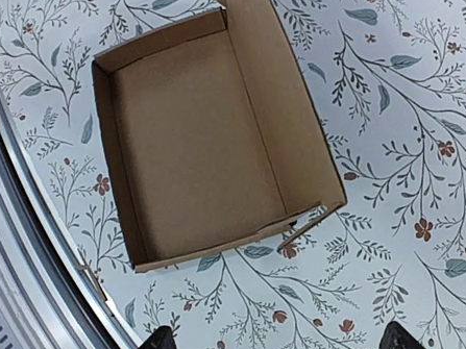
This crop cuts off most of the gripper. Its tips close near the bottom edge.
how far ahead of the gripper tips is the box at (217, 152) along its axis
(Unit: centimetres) 21.5 centimetres
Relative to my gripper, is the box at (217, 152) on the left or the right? left
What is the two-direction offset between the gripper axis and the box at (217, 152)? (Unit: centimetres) left by 4.8 centimetres / down by 3.3 centimetres
